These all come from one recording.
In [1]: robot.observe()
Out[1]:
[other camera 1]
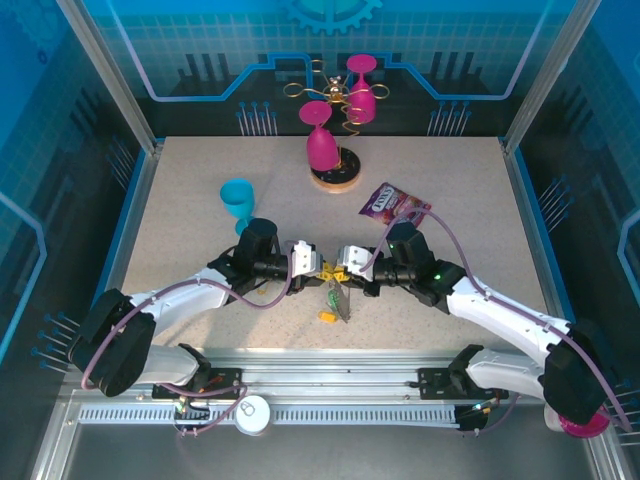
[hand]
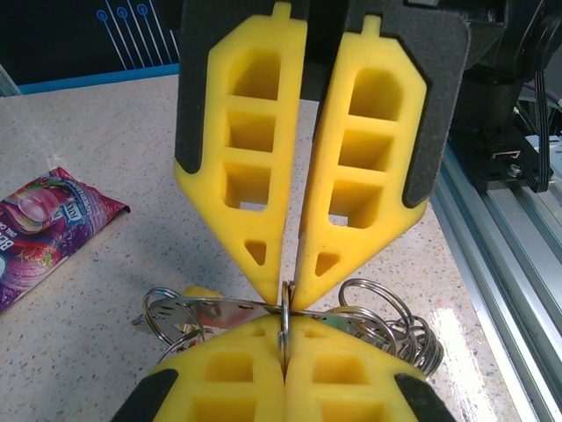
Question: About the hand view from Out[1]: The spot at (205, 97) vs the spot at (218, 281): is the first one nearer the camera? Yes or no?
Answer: Yes.

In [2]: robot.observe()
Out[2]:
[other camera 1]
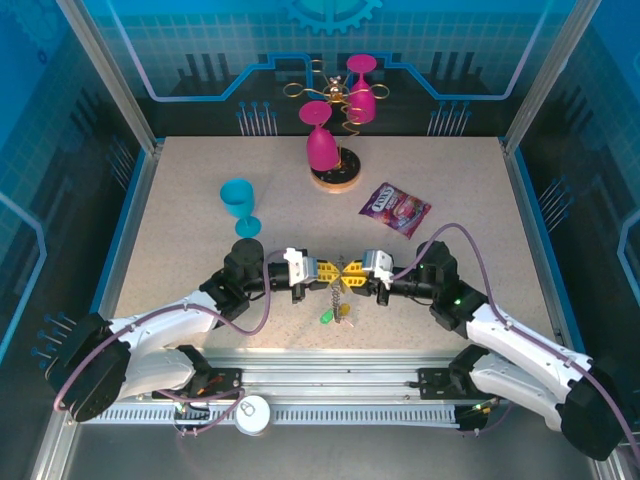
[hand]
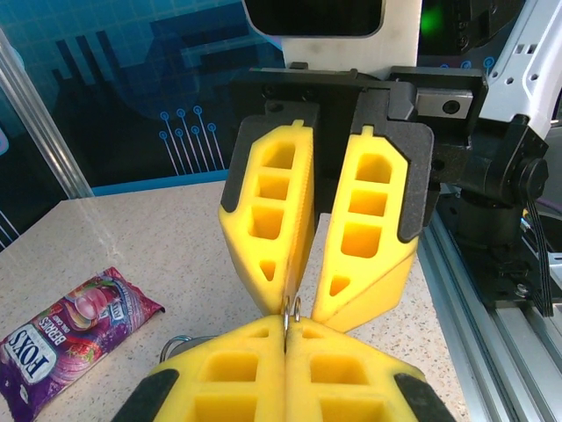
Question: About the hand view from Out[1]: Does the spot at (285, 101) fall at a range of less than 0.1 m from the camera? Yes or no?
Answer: Yes.

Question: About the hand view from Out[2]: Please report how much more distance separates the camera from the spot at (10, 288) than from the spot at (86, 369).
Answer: 0.163 m.

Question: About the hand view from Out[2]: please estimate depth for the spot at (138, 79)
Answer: 0.665 m.

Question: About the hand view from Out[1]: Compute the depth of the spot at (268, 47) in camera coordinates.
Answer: 0.070 m.

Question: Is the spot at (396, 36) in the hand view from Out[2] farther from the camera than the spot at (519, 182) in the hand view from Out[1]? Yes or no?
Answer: No.

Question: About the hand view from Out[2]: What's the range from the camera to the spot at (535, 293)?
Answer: 0.322 m.

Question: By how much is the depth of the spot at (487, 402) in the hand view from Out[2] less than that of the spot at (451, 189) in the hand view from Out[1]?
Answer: 0.067 m.

